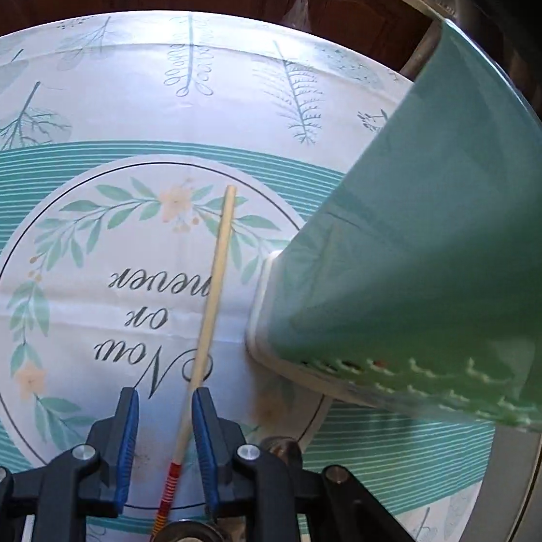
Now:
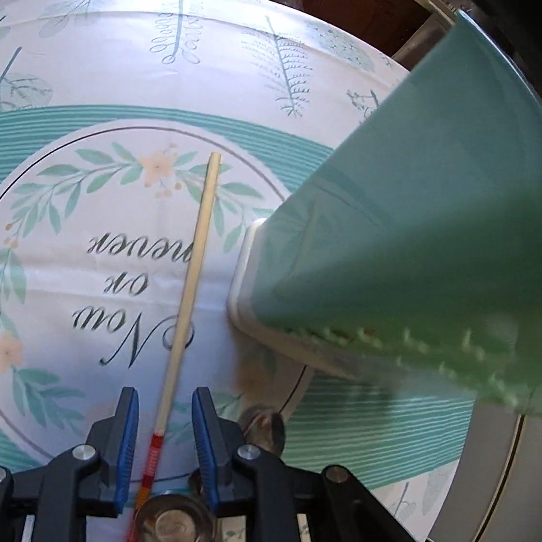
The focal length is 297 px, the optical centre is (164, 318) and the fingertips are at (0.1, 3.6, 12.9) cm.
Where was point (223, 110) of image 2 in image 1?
[238, 142]
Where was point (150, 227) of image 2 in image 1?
[170, 262]
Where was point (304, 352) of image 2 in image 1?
[320, 383]
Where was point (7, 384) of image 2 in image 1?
[29, 411]
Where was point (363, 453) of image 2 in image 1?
[383, 480]
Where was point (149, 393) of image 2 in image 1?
[167, 423]
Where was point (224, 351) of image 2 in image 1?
[242, 383]
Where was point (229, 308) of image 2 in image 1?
[247, 341]
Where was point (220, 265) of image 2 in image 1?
[237, 298]
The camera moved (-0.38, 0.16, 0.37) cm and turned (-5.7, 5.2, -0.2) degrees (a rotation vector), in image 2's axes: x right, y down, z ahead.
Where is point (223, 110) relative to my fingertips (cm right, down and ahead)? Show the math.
In image 1: (238, 142)
Lens distortion: too large to triangulate
Depth ≈ 14.4 cm
Right of the camera ≈ 3.6 cm
Down from the camera ≈ -12.6 cm
From the fingertips = (right, down, depth) − fingertips = (3.6, -12.6, 14.4) − (0.1, 3.6, 12.9) = (3.5, -16.2, 1.5) cm
Is that point where the fingertips would close? no
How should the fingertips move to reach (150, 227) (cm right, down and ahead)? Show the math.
In image 1: (170, 262)
Lens distortion: small
Corrected for the turn = (170, 262) rotated by (5.7, -5.2, 0.2) degrees = (143, 231)
Parallax in x = 143 − 150 = -7 px, too small to triangulate
Depth ≈ 13.9 cm
Right of the camera = (x − centre x) × depth / focal length = (150 − 164) × 13.9 / 297 = -0.7 cm
Down from the camera = (y − centre y) × depth / focal length = (227 − 318) × 13.9 / 297 = -4.3 cm
From the fingertips = (right, down, depth) − fingertips = (-0.7, -4.3, 13.9) − (0.1, 3.6, 12.9) = (-0.8, -7.9, 1.0) cm
Is that point where the fingertips would close? no
